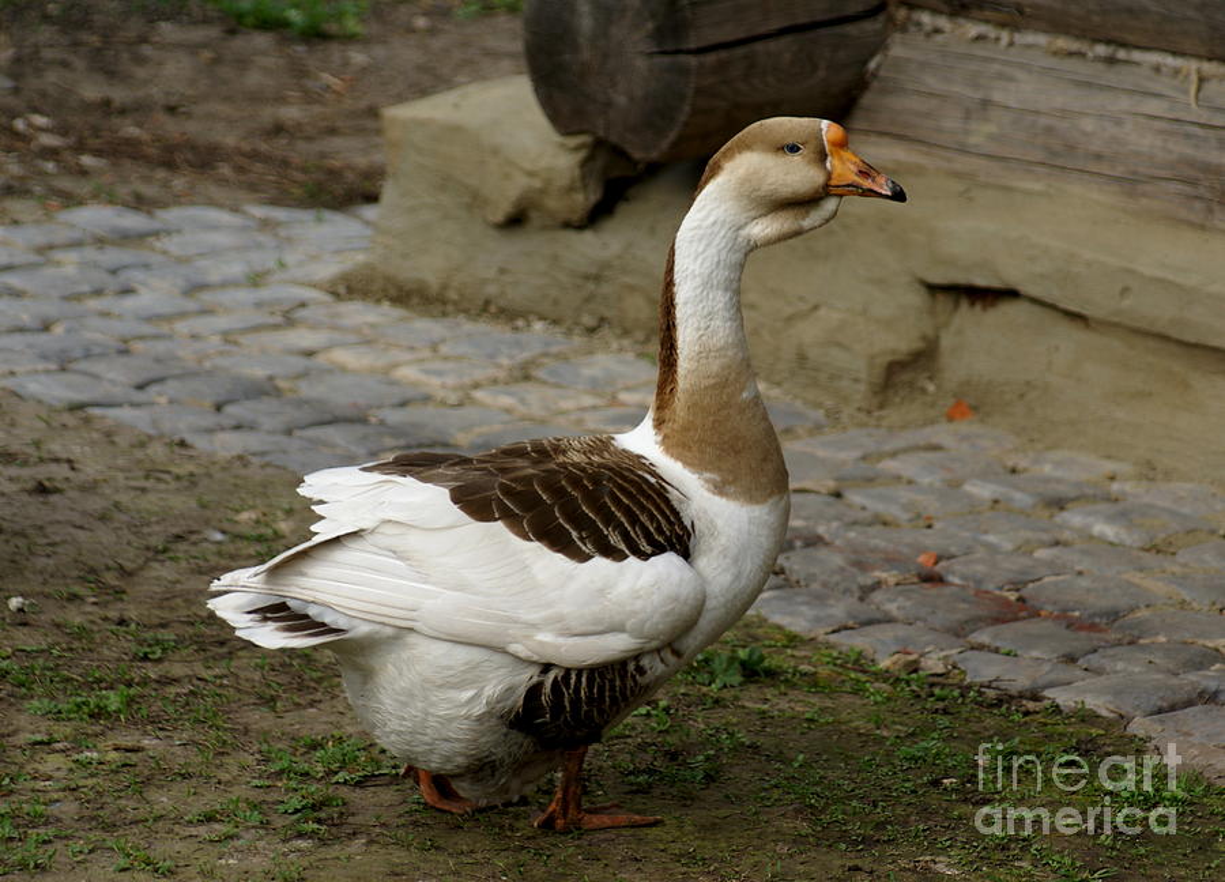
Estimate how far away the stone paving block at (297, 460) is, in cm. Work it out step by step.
Edge pixels: (251, 457), (355, 457)
Physical size ≈ 38.3 cm
Size in pixels = 355 − 251 = 104 px
Focal length ≈ 2980 px
Depth = focal length × physical size / size in pixels = 2980 × 38.3 / 104 = 1097.4 cm
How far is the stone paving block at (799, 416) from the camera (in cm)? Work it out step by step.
Edge pixels: (770, 418), (825, 419)
Physical size ≈ 23.0 cm
Size in pixels = √((825 − 770)² + (419 − 418)²) = 55 px
Depth = focal length × physical size / size in pixels = 2980 × 23.0 / 55 = 1246.2 cm
